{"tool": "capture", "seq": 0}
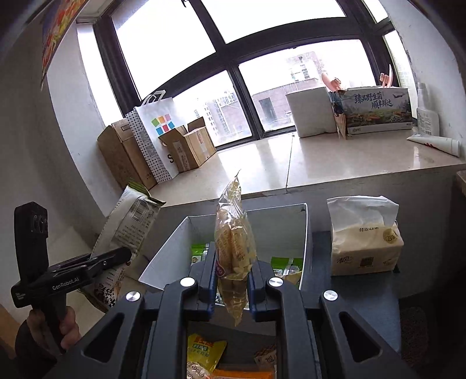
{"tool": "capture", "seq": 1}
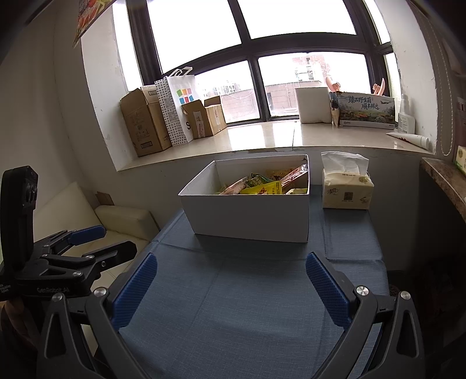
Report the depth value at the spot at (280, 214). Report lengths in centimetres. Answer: The spot at (280, 214) sits 33.3 cm from the camera.
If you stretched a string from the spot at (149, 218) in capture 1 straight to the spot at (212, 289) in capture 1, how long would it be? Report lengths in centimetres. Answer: The estimated distance from the spot at (212, 289) in capture 1 to the spot at (149, 218) in capture 1 is 75.8 cm.
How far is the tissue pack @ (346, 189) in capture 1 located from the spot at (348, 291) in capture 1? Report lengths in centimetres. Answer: The Euclidean distance from the tissue pack @ (346, 189) in capture 1 to the spot at (348, 291) in capture 1 measures 38.2 cm.
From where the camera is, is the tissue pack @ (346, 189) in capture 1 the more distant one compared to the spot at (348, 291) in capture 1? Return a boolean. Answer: true
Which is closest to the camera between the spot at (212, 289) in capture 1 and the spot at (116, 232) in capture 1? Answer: Comparing the spot at (212, 289) in capture 1 and the spot at (116, 232) in capture 1, the smaller distance from the camera belongs to the spot at (212, 289) in capture 1.
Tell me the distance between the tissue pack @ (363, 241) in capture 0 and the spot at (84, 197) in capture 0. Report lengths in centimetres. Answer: The 3D distance between the tissue pack @ (363, 241) in capture 0 and the spot at (84, 197) in capture 0 comes to 122.2 cm.
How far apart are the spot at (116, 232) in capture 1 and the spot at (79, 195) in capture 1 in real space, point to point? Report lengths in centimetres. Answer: Taking depth into account, the spot at (116, 232) in capture 1 and the spot at (79, 195) in capture 1 are 41.0 cm apart.
